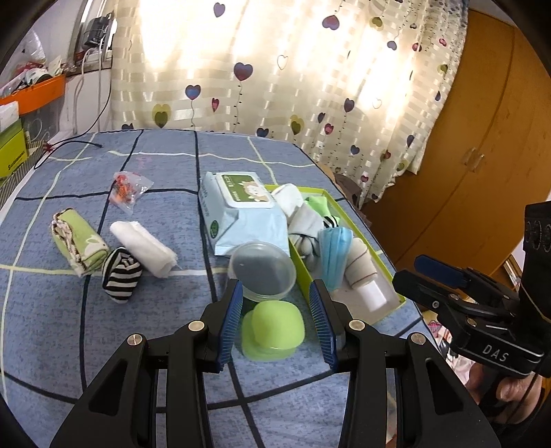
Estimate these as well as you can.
Along the camera's viewing axis, the spot at x=133, y=177 is 28.5 centimeters out.
Between the spot at x=416, y=290 and the spot at x=305, y=80, the nearer to the camera turns out to be the spot at x=416, y=290.
The distance of the spot at x=400, y=286 from the spot at x=386, y=321 is about 19.9 centimeters.
Looking through the camera, the spot at x=325, y=298 is about 9.8 centimeters away.
The distance between the lens and the spot at x=400, y=286 is 12.8 centimeters.
Of the spot at x=386, y=321 and the spot at x=128, y=281, the camera is farther from the spot at x=386, y=321.
